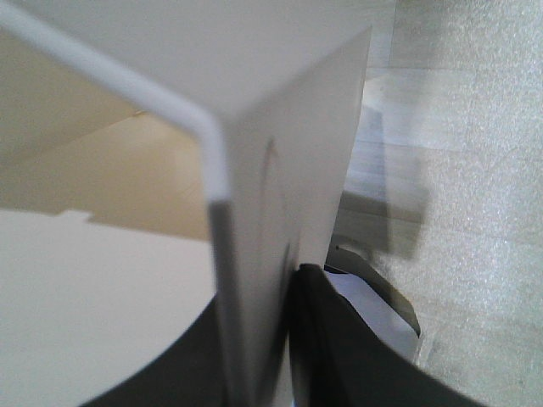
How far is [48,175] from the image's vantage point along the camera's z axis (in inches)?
14.70

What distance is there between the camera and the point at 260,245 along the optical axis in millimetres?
92

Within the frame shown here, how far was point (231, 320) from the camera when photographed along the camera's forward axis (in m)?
0.085

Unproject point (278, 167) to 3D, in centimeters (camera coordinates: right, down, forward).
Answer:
(0.1, -0.5, 10.4)

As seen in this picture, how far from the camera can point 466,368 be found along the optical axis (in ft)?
2.418

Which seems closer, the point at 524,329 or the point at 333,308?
the point at 333,308

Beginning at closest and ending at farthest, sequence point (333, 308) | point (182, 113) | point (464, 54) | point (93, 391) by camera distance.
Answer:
point (182, 113)
point (333, 308)
point (93, 391)
point (464, 54)

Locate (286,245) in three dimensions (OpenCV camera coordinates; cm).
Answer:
(0.4, 1.6, 12.2)

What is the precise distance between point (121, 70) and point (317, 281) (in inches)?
2.54

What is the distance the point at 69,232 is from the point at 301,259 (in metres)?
0.238

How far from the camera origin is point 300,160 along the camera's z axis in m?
0.134

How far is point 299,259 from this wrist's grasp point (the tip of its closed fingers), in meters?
0.032

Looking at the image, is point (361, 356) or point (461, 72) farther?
point (461, 72)

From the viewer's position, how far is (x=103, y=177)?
398 millimetres

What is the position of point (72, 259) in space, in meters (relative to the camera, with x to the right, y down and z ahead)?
(-0.141, 0.050, 0.297)

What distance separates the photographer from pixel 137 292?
0.887 ft

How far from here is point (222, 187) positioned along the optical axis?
6.9 centimetres

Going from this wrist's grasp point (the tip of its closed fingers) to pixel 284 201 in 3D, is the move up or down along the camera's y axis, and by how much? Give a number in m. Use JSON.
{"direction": "up", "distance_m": 0.027}

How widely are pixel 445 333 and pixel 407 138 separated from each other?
0.352m

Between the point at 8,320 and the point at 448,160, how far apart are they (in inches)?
26.61

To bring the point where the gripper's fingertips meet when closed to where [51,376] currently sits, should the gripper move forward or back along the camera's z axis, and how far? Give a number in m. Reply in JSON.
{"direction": "forward", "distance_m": 0.097}

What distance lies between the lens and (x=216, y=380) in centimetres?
6.4

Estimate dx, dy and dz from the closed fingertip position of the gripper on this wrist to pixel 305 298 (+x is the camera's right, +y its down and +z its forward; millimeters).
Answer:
(7, -5, -24)

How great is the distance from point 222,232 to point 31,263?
268mm

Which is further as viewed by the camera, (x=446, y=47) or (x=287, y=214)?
(x=446, y=47)

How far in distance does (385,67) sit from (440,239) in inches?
12.50

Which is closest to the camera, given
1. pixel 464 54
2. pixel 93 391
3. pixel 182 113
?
pixel 182 113
